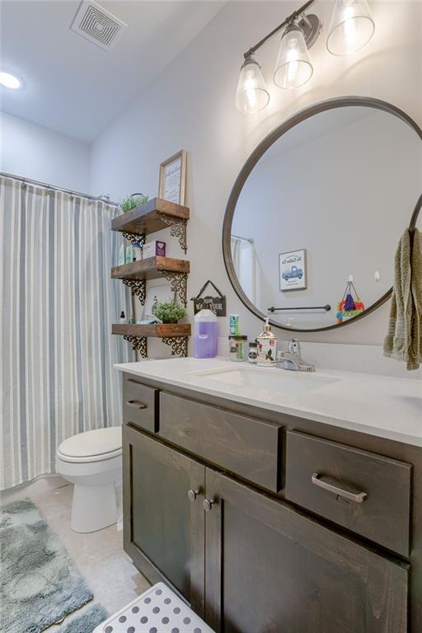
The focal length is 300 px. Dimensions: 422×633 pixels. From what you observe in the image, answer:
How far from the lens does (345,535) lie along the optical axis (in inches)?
22.5

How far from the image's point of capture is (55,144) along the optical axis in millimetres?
2611

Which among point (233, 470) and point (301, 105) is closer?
point (233, 470)

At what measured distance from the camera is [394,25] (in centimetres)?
97

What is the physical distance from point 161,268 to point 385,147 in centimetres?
110

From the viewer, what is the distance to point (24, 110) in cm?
233

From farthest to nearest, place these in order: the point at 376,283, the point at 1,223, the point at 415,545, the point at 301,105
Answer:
the point at 1,223
the point at 301,105
the point at 376,283
the point at 415,545

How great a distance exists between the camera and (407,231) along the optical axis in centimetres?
66

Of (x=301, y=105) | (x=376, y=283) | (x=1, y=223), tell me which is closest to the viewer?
(x=376, y=283)

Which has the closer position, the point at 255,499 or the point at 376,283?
the point at 255,499

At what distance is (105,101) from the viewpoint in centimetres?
226

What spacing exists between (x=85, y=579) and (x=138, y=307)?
1.53 m

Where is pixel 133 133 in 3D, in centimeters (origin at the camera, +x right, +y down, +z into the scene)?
(-58, -138, 223)

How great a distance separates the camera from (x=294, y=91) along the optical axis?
1.24 meters

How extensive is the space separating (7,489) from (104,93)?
2732 mm

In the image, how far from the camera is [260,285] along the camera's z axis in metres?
1.38

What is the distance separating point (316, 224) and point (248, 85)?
2.35 feet

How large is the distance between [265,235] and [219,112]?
2.52ft

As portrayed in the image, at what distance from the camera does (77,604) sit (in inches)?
44.3

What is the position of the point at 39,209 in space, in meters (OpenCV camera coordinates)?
(-1.10, -0.68, 1.89)

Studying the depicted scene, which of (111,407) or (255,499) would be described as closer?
(255,499)

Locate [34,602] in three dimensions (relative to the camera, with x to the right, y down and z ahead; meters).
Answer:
(-0.68, 1.10, 1.14)

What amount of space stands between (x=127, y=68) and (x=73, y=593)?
9.29 feet
